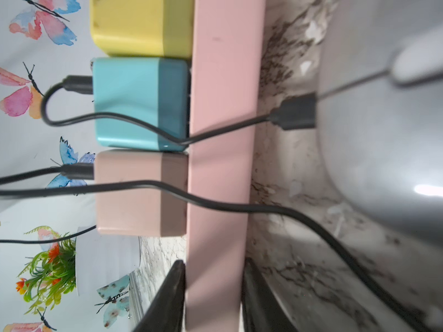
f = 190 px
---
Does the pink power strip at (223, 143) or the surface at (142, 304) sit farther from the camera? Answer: The surface at (142, 304)
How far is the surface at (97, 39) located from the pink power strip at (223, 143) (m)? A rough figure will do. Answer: 0.07 m
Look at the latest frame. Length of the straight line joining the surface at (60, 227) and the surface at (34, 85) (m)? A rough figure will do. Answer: 0.32 m
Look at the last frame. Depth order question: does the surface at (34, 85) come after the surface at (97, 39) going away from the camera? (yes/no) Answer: Yes
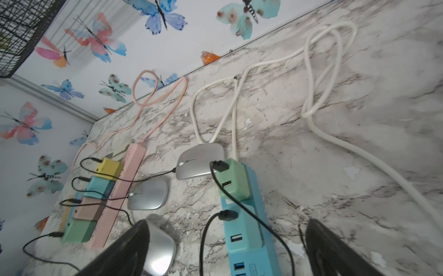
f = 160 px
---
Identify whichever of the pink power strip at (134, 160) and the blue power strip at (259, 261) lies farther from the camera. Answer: The pink power strip
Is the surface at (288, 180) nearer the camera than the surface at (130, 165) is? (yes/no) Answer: Yes
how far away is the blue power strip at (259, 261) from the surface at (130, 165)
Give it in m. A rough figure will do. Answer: 0.36 m
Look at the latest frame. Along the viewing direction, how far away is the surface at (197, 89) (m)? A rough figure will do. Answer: 0.43 m
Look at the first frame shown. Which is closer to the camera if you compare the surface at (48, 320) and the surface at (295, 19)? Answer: The surface at (295, 19)
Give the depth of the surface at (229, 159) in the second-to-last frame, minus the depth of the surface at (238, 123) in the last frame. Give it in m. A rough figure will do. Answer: -0.23 m
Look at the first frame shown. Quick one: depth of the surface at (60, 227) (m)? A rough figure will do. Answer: 0.45 m
